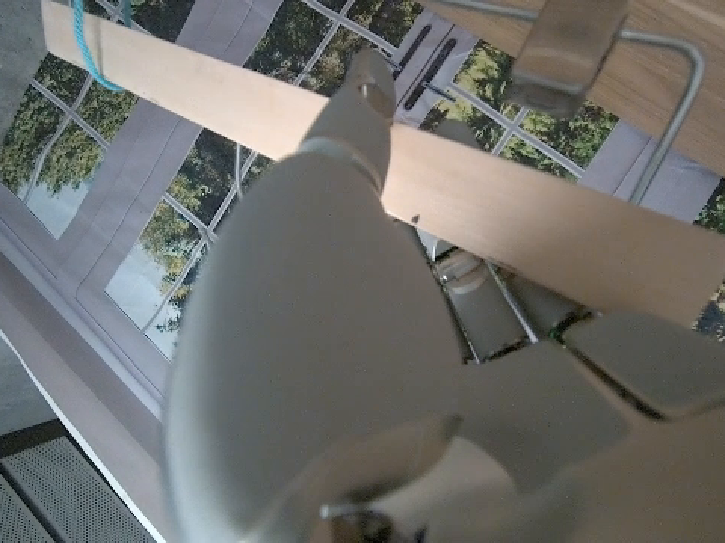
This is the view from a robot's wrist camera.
Is the spot at [183, 290] more remote from the camera than the dowel at pixel [524, 211]? Answer yes or no.
Yes.

Compute the depth of the spot at [523, 115] in camera coordinates. Report lengths in millimetres.
475 mm.

I'd like to know how much farther the spot at [3, 380] is than the spot at [157, 312] from where the camera is. Report lengths in millimetres.
517 mm.

